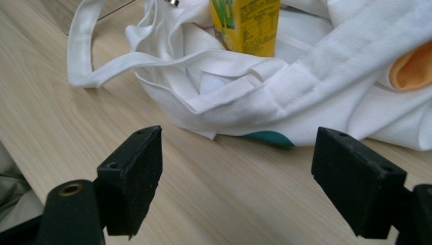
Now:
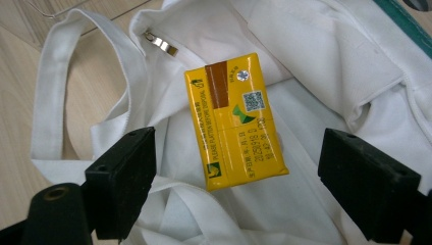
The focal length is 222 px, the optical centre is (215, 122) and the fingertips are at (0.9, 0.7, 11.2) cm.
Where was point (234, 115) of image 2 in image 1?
out of view
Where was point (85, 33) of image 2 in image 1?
[101, 18]
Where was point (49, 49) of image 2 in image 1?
[76, 23]
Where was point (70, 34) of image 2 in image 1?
[93, 11]
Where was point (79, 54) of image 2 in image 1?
[99, 32]
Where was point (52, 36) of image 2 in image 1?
[79, 12]
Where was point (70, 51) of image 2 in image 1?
[93, 25]
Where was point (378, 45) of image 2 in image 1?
out of view
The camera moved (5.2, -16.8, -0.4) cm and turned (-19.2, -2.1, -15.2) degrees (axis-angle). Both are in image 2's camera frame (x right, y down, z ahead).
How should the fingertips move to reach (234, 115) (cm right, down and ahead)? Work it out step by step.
In image 1: out of view, so can't triangulate
Depth by eye ≈ 11.0 cm
Right of the camera = (x - centre x) × depth / focal length = (234 - 215) × 11.0 / 222 = 0.9 cm
Down from the camera = (y - centre y) × depth / focal length = (115 - 122) × 11.0 / 222 = -0.3 cm
Offset = (right, down, depth) - fingertips = (0.9, -0.3, 11.0) - (0.9, 0.7, 11.2) = (0.0, -1.0, -0.2) cm
Between the fingers? maybe
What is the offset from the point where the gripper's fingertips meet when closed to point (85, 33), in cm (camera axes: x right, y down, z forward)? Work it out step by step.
In image 1: (101, 18)
Lens distortion: small
Corrected for the turn = (101, 18) rotated by (19.2, 2.1, 15.2) degrees = (131, -127)
Parallax in y = -127 - 33 = -160 px
Pixels from centre = -127 - 122 = -249 px
Depth = (focal length × move down - pixels from centre × move ahead) / parallax = (222 × (-16.8) - (-249) × (-0.4)) / (-160) = (-3729.6 - 99.6) / (-160) = -3829.2 / (-160) = 23.9 cm
Right of the camera ≈ -14.2 cm
Down from the camera ≈ -9.7 cm
Offset = (right, down, depth) - fingertips = (-14.2, -9.7, 23.9) - (0.9, 0.7, 11.2) = (-15.1, -10.4, 12.7) cm
Between the fingers? no
